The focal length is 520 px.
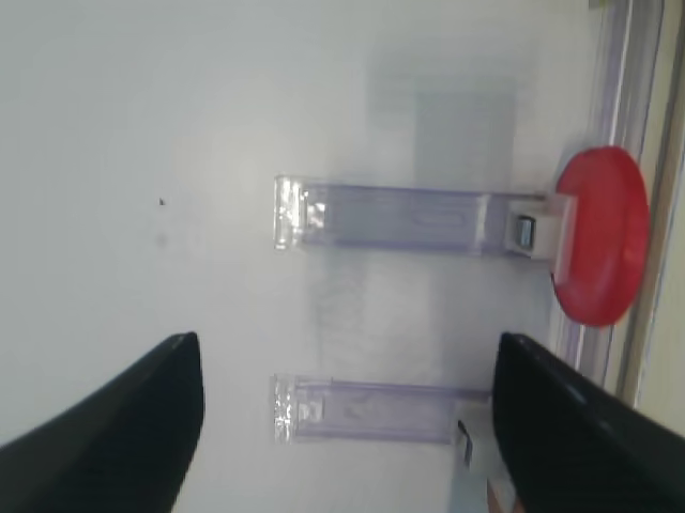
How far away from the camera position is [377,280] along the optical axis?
0.297 m

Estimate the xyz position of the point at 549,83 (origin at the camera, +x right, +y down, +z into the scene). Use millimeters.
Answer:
(107, -77, 273)

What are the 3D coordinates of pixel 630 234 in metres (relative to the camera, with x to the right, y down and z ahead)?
(0.116, 0.001, 0.214)

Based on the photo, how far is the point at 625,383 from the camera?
11.89 inches

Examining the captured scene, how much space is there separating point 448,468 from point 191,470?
0.157 metres

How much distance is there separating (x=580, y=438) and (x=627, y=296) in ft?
0.526

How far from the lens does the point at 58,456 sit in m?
0.071

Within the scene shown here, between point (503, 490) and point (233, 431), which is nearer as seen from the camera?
point (503, 490)

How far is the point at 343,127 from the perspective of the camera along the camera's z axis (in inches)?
11.09

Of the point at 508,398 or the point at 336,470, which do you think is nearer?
the point at 508,398

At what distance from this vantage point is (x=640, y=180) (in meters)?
0.215

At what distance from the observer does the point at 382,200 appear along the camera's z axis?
0.288 m

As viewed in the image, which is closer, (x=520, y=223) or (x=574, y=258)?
(x=574, y=258)

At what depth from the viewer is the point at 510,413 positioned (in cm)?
10.8

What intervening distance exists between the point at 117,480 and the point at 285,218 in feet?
0.712

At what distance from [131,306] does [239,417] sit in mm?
92

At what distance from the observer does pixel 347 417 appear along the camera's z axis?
31.4cm
